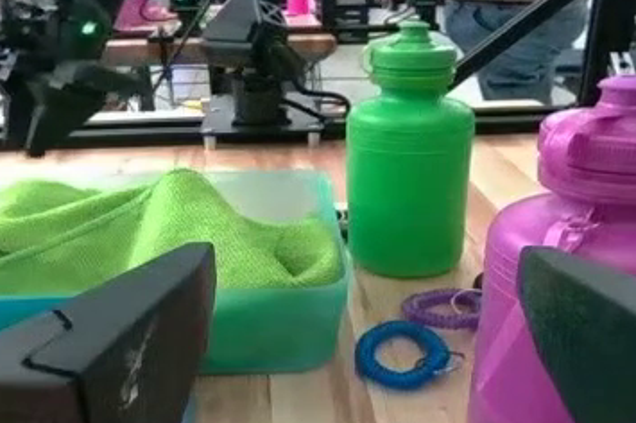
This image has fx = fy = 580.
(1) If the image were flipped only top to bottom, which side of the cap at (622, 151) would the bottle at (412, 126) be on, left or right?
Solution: Left.
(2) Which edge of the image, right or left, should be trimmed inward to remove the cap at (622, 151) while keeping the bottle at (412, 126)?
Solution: Right.
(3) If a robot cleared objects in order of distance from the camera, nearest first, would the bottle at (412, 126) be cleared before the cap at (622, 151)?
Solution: No.
